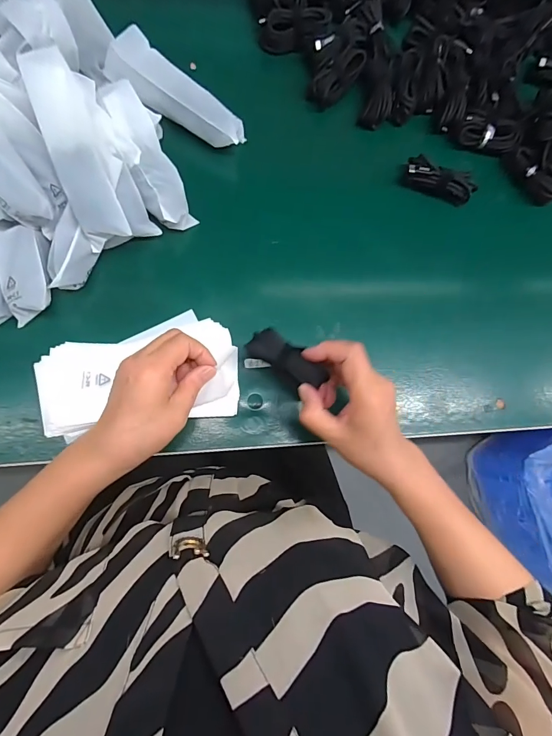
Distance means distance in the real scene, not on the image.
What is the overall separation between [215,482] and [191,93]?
1.323ft

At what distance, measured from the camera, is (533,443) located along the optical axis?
0.952 m

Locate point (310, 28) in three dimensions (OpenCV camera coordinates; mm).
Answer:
(40, -394, 427)

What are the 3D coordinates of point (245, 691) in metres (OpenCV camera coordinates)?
(-0.015, 0.154, 0.175)

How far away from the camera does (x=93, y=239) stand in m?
0.355

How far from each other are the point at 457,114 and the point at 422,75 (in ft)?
0.198

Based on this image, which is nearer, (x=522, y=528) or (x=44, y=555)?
(x=44, y=555)

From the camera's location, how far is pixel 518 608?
0.302m

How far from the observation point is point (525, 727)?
20.5 centimetres

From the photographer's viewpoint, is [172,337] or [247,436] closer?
[172,337]

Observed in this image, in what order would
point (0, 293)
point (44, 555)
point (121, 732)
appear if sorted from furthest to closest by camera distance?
1. point (0, 293)
2. point (44, 555)
3. point (121, 732)

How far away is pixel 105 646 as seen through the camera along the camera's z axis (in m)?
0.186

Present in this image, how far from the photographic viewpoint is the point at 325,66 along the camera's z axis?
0.424 metres

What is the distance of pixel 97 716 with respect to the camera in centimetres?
16.0

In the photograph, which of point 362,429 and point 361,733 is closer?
point 361,733

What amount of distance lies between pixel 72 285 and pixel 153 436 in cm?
18.3

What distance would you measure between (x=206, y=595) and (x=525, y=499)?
103.2 centimetres

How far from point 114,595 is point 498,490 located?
113.2cm

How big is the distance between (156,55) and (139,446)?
39.2 centimetres

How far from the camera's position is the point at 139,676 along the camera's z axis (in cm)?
17.5

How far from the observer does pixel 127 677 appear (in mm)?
174

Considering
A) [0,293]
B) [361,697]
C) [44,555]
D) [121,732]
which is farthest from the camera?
[0,293]

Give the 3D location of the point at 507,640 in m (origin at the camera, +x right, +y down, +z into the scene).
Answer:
(0.176, 0.207, 0.279)
